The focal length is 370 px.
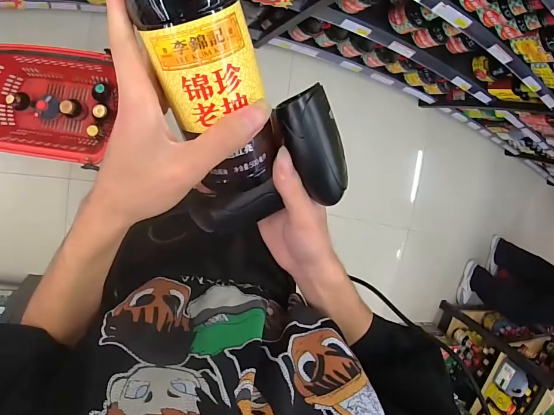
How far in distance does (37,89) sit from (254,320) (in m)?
1.106

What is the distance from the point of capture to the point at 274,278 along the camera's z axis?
1.480 ft

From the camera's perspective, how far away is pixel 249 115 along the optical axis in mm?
217

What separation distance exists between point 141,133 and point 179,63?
1.91 inches

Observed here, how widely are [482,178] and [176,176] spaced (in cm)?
208.9

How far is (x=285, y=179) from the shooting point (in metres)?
0.261

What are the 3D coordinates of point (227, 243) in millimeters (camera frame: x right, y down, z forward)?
(-56, 40, 412)

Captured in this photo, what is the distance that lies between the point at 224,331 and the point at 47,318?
162 mm

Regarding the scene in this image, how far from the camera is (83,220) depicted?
0.242 metres

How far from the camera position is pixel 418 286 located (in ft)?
6.134

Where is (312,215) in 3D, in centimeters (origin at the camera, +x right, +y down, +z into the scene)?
(2.8, 0.6, 29.0)

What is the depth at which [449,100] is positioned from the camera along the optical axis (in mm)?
1460

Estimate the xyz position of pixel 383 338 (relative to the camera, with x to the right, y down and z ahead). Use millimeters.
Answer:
(133, 144, 399)

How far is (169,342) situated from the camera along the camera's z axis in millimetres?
284

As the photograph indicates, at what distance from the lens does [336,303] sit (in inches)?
13.95

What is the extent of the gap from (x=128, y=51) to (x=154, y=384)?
0.759ft

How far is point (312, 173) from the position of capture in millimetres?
270
